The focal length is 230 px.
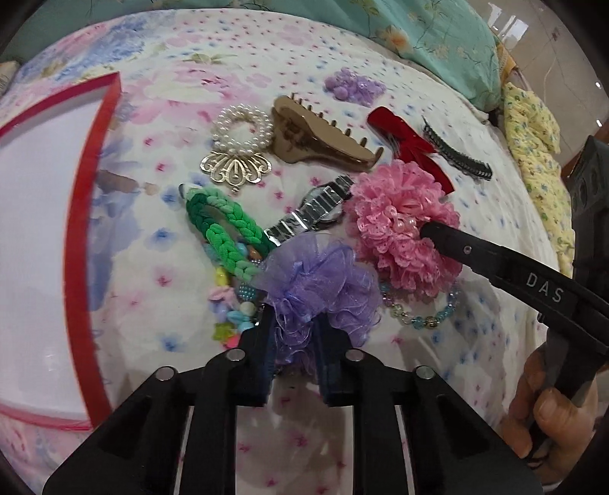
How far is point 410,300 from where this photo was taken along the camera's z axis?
148 millimetres

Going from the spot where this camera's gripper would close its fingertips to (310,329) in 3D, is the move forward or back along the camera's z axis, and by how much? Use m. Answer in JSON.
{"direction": "back", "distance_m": 0.027}

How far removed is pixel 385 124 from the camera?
21.6 centimetres

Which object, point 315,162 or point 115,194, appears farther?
point 315,162

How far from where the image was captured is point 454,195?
0.667ft

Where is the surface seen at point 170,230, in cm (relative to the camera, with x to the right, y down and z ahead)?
(-7.7, -1.2, 13.2)

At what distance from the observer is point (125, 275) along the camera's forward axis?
0.113 meters

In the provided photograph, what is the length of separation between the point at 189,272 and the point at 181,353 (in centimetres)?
4.7

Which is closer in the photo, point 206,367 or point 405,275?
point 206,367

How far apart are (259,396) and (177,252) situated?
99 mm

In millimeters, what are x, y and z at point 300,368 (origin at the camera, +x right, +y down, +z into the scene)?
(4, 71, 129)

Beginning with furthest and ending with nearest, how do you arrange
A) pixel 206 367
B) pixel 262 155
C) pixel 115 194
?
pixel 262 155 → pixel 115 194 → pixel 206 367

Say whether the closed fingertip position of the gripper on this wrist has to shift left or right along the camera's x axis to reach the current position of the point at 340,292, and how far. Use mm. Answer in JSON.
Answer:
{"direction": "right", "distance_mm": 24}

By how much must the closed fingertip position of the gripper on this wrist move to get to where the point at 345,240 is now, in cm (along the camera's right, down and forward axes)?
(3.7, -4.2, 3.2)

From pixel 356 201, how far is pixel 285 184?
58 mm

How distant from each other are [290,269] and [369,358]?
5.5 centimetres

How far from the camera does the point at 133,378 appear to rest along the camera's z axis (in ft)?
0.305

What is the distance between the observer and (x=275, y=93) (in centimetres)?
22.4

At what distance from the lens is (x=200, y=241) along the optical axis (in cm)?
13.8

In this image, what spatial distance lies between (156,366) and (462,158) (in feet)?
1.268

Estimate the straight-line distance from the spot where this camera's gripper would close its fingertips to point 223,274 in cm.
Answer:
4.6

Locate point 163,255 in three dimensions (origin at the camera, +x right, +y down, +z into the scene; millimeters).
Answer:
(-78, 3, 126)

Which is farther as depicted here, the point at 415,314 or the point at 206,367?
the point at 415,314

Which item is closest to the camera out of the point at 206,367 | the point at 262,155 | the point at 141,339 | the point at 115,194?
the point at 206,367

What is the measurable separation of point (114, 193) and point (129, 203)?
1.8 centimetres

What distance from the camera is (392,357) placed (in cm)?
13.1

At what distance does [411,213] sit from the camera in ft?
0.445
